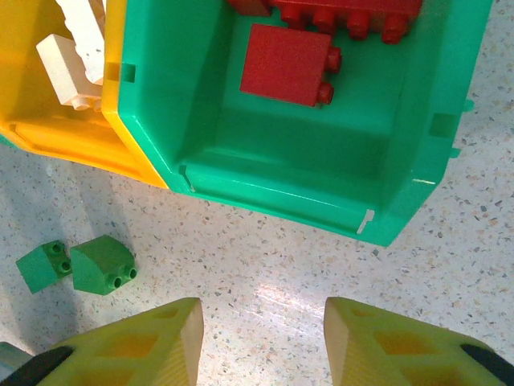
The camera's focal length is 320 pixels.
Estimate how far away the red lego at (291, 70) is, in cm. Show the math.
Physical span ≈ 3.1 cm
Endpoints: (286, 100), (299, 31)
Span in the image = √((299 - 286)² + (100 - 31)²) = 70 px
Depth = focal length × physical span / span in the image = 320 × 3.1 / 70 = 14.2 cm
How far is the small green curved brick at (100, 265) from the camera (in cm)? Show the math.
Physical span ≈ 4.0 cm
Endpoints: (91, 240), (111, 291)
Span in the image = √((111 - 91)² + (291 - 240)²) = 55 px
Depth = focal length × physical span / span in the image = 320 × 4.0 / 55 = 23.3 cm
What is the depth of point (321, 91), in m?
0.147
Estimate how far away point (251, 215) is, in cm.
20.3
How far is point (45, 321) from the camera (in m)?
0.286
